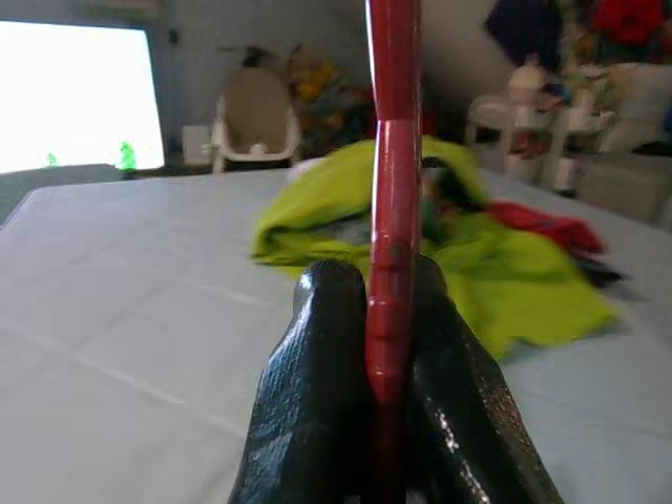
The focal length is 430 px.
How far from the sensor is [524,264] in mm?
337

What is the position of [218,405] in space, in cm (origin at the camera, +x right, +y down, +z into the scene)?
(-6.3, 8.1, 22.2)

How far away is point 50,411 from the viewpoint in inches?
8.62

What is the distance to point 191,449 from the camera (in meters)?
0.197

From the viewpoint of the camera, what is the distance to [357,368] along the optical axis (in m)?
0.061

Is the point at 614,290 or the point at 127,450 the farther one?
the point at 614,290

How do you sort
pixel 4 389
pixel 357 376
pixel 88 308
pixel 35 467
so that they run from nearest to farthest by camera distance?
pixel 357 376 → pixel 35 467 → pixel 4 389 → pixel 88 308

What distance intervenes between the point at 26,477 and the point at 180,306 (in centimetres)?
14.0

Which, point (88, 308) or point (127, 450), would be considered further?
point (88, 308)

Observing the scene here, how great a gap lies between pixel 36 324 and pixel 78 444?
0.132 meters

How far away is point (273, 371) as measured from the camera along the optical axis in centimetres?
6.4

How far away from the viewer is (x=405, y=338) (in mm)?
61

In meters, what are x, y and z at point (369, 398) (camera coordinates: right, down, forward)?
(0.004, 0.021, 0.060)

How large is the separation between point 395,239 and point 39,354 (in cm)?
28.6

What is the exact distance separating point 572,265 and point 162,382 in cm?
31.8

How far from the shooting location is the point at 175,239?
0.429 meters

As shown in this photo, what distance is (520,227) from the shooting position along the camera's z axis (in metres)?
0.407

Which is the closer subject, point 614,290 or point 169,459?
point 169,459

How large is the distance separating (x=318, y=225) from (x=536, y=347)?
199 millimetres

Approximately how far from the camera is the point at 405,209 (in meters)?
0.063

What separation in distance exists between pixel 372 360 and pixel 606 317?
29.7 cm

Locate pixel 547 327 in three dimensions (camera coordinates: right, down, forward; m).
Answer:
(0.140, 0.051, 0.284)

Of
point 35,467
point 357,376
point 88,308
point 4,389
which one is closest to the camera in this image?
point 357,376
